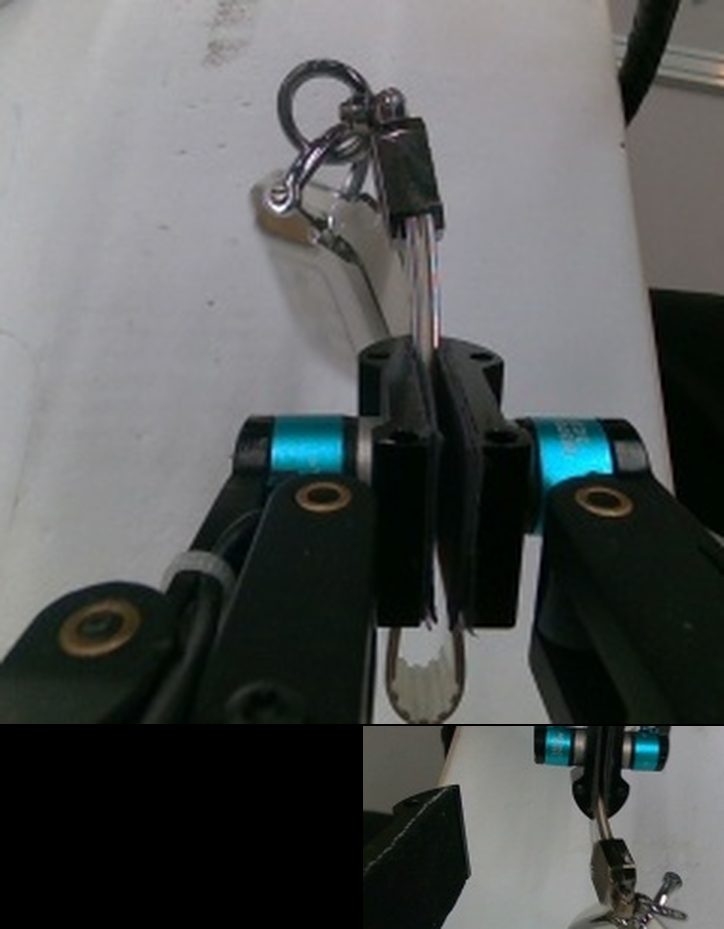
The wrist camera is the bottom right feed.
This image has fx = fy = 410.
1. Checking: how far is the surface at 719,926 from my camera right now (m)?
0.30 metres
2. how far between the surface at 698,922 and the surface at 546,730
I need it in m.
0.22 metres
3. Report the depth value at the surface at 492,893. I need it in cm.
33 centimetres
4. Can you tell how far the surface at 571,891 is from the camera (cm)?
32 centimetres
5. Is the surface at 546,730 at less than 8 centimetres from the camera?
Nope
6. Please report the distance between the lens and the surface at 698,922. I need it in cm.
30 centimetres
